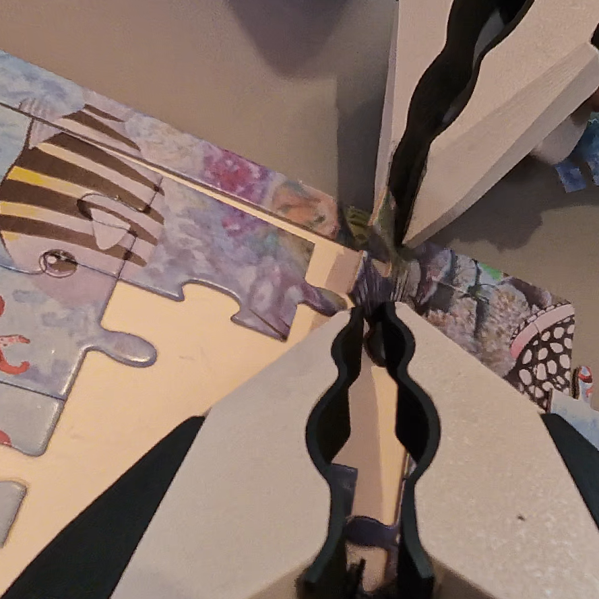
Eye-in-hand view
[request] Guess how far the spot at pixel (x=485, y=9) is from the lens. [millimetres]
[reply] 157 millimetres
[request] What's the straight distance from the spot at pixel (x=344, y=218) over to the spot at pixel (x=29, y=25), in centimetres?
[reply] 10.0 centimetres
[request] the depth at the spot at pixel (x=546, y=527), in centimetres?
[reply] 6.7 centimetres
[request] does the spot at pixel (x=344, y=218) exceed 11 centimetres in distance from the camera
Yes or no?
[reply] yes
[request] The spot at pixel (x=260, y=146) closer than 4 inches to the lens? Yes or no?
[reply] no
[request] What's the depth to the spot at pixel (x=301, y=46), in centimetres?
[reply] 20.2 centimetres
